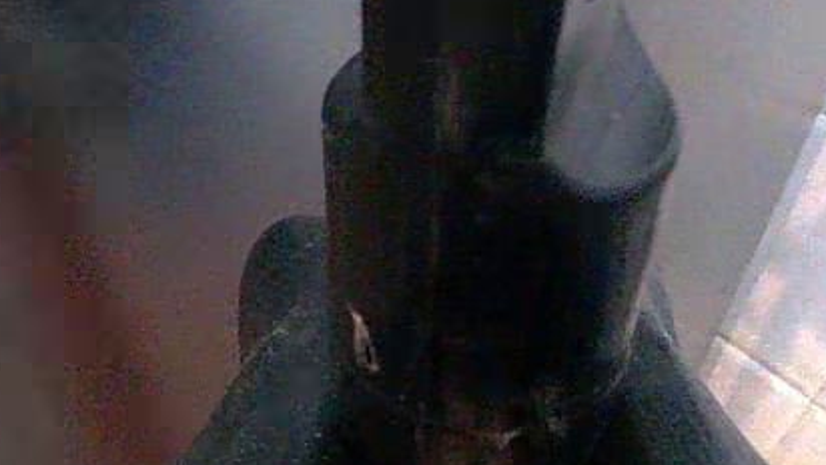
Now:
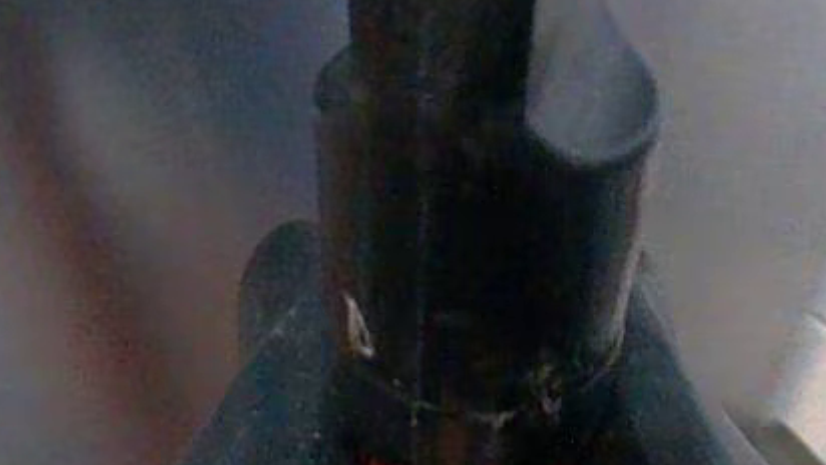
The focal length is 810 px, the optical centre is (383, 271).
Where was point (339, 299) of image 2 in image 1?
on the gripper
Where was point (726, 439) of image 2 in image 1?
on the gripper
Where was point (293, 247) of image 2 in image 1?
on the gripper
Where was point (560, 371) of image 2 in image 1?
on the gripper
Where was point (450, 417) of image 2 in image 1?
on the gripper
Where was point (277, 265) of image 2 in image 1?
on the gripper
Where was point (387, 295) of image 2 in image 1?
on the gripper
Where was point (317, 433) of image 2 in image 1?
on the gripper
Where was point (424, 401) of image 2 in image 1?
on the gripper
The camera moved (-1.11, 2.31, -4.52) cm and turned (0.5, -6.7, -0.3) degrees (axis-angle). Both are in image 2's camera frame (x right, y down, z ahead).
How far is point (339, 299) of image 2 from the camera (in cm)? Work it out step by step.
Match in image 1: it moves with the camera, so can't triangulate
Depth ≈ 6.2 cm
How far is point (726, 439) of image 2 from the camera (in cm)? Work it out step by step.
Match in image 1: it moves with the camera, so can't triangulate
Depth ≈ 6.3 cm
